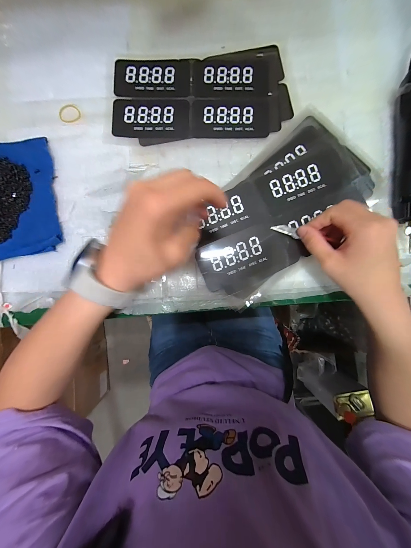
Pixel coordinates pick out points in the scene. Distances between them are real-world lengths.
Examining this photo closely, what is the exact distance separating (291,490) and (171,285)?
9.15 inches

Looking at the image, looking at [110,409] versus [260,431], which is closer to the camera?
[260,431]

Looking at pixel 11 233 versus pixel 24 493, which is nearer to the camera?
pixel 24 493

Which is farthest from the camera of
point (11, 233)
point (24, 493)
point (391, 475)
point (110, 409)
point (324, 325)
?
point (110, 409)

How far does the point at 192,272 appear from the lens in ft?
0.858

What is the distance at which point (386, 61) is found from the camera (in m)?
0.269

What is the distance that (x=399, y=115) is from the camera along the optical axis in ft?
0.845

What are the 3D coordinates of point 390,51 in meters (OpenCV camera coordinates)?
(0.267, -0.320, 0.269)

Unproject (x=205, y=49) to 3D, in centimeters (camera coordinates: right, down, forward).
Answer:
(0.1, -33.2, 27.7)

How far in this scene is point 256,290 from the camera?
0.254m

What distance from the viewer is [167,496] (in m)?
0.168

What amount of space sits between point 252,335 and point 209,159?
374 mm

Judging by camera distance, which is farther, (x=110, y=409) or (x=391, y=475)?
(x=110, y=409)

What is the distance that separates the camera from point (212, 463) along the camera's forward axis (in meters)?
0.184

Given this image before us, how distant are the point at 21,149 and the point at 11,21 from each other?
19.6cm

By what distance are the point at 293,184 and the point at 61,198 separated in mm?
327

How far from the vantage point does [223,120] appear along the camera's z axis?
272 millimetres

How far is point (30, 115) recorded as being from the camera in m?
0.269

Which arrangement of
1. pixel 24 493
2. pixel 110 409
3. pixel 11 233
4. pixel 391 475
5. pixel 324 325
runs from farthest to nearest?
pixel 110 409 > pixel 324 325 > pixel 11 233 > pixel 391 475 > pixel 24 493

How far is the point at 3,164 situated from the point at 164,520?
0.439 metres

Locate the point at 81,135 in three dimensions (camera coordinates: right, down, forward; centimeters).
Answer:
(-17.9, -20.0, 26.9)

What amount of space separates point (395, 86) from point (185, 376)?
57.6 cm

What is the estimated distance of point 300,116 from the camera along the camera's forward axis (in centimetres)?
26.8
